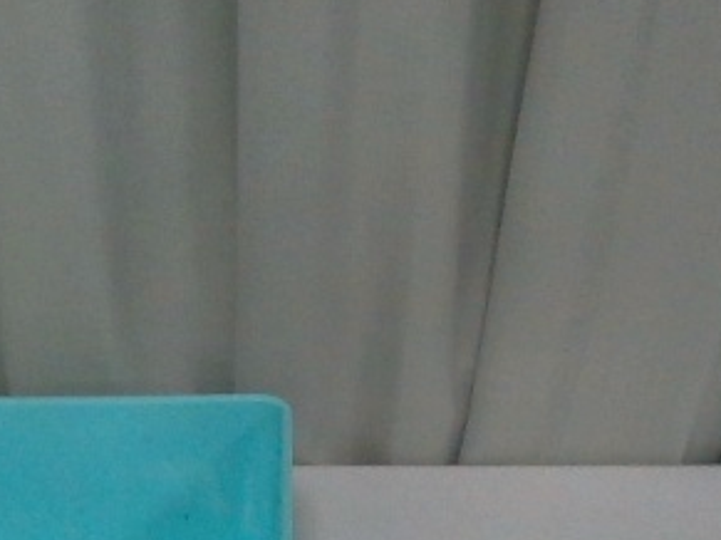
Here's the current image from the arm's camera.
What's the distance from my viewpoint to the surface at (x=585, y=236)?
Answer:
49.6 centimetres
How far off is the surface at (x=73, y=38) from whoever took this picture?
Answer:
42.4 centimetres
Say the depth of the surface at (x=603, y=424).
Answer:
56.4 centimetres
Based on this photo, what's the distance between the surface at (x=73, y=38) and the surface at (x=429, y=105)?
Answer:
15.8 centimetres
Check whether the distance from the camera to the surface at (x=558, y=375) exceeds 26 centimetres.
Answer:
yep
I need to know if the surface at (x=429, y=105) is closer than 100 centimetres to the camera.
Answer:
yep
